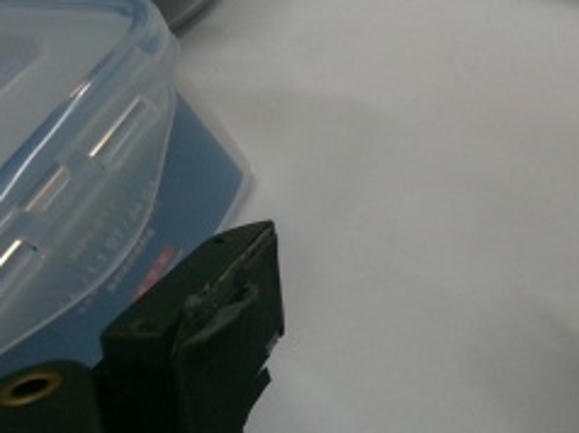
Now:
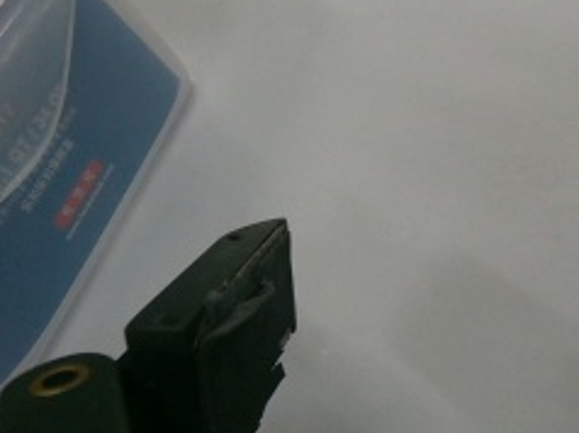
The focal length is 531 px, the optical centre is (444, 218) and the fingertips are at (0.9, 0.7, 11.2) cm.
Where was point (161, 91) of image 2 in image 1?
[227, 183]
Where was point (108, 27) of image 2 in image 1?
[194, 133]
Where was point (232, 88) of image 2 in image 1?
[288, 180]
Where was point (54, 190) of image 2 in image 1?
[134, 273]
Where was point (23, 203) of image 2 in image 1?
[109, 284]
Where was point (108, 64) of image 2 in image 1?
[190, 163]
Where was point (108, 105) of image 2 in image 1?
[185, 198]
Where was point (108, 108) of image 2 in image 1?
[185, 200]
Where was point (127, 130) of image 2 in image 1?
[197, 218]
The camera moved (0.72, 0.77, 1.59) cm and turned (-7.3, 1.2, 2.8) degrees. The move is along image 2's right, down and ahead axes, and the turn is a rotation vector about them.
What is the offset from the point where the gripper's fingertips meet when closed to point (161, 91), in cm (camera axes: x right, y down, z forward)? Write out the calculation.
Same point in image 1: (227, 183)
Lens distortion: small
Corrected for the turn = (227, 183) rotated by (7.3, -1.2, -2.8) degrees = (207, 125)
Parallax in x = 207 - 161 = 46 px
Pixels from centre = 207 - 444 = -237 px
Depth = (focal length * move right - pixels from centre * move ahead) / parallax = (531 * 0.72 - (-237) * 1.59) / 46 = (382.32 - (-376.83)) / 46 = 759.15 / 46 = 16.5 cm
Right of the camera = (x - centre x) * depth / focal length = (161 - 444) * 16.5 / 531 = -8.8 cm
Down from the camera = (y - centre y) * depth / focal length = (91 - 218) * 16.5 / 531 = -3.9 cm
Offset = (right, down, depth) - fingertips = (-8.8, -3.9, 16.5) - (0.9, 0.7, 11.2) = (-9.7, -4.6, 5.3) cm
Between the fingers? no
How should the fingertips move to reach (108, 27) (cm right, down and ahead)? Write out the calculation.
Same point in image 1: (194, 133)
Lens distortion: small
Corrected for the turn = (194, 133) rotated by (7.3, -1.2, -2.8) degrees = (167, 74)
Parallax in x = 167 - 108 = 59 px
Pixels from centre = 167 - 444 = -277 px
Depth = (focal length * move right - pixels from centre * move ahead) / parallax = (531 * 0.72 - (-277) * 1.59) / 59 = (382.32 - (-440.43)) / 59 = 822.75 / 59 = 13.9 cm
Right of the camera = (x - centre x) * depth / focal length = (108 - 444) * 13.9 / 531 = -8.8 cm
Down from the camera = (y - centre y) * depth / focal length = (27 - 218) * 13.9 / 531 = -5.0 cm
Offset = (right, down, depth) - fingertips = (-8.8, -5.0, 13.9) - (0.9, 0.7, 11.2) = (-9.7, -5.7, 2.7) cm
Between the fingers? no
